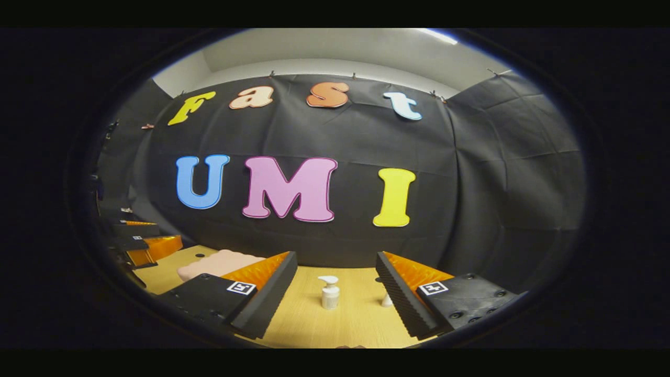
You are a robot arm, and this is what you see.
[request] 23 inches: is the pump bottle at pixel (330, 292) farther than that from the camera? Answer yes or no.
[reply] no
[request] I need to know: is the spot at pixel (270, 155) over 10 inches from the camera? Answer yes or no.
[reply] yes
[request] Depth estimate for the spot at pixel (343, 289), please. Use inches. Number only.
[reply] 21.7
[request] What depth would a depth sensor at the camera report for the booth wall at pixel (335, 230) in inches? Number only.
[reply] 26.2
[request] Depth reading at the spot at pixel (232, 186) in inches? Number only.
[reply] 24.2
